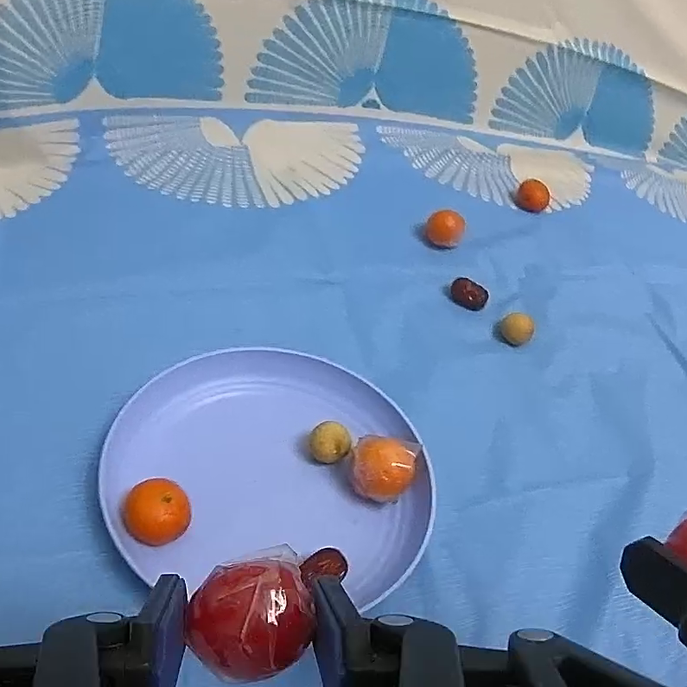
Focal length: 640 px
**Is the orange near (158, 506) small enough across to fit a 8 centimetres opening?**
yep

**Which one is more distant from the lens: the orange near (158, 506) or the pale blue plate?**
That would be the pale blue plate.

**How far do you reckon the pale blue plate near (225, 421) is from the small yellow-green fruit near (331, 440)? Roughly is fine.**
About 7 centimetres.

